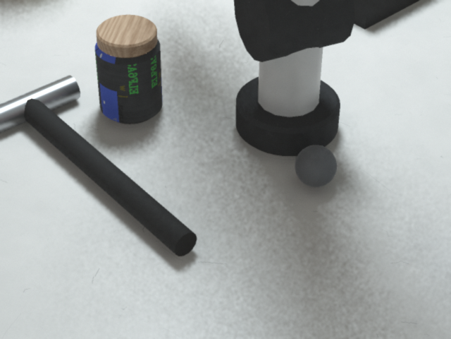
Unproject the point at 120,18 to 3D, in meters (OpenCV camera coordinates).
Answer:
(-0.105, -0.151, 1.025)

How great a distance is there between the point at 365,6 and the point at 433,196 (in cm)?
30.1

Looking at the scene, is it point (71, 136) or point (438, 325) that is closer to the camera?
point (438, 325)

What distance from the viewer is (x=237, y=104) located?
102.2cm

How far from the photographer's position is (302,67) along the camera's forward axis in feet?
3.175

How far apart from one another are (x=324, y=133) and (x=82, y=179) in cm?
24.0

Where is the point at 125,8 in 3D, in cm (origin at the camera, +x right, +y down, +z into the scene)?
(-12.0, -19.3, 122.7)

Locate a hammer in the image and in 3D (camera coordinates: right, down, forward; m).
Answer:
(93, 160), at (-0.124, -0.008, 0.965)

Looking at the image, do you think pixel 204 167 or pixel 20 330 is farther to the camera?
pixel 204 167

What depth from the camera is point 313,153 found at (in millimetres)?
952

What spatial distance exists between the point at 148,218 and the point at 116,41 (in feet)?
0.625

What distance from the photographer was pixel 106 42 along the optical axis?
3.253 ft

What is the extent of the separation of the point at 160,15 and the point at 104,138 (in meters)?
0.240

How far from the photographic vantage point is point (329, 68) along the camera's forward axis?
113.1cm

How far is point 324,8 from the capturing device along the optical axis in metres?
0.929

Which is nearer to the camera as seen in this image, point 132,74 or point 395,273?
point 395,273

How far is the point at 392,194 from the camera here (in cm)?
96.7

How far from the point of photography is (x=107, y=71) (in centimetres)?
100.8
